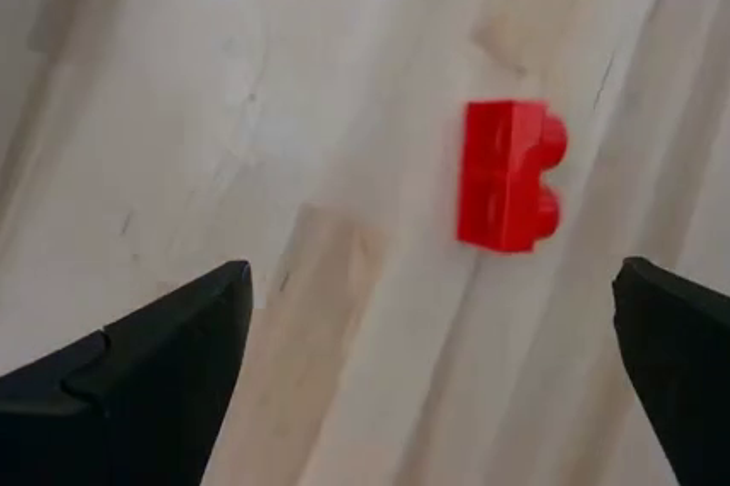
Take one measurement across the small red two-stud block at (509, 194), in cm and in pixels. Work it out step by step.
True span: about 6.2 cm
Opposite edges: (504, 253), (518, 100)
Apparent span = sqrt((518 - 504)^2 + (253 - 100)^2) = 154 px
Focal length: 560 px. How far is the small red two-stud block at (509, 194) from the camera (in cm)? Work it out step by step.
Depth = focal length * true span / apparent span = 560 * 6.2 / 154 = 22.5 cm
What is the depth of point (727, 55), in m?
0.30
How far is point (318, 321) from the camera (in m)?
0.23
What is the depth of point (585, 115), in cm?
27.3
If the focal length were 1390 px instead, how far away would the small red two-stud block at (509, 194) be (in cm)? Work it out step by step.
Depth = focal length * true span / apparent span = 1390 * 6.2 / 154 = 56.0 cm
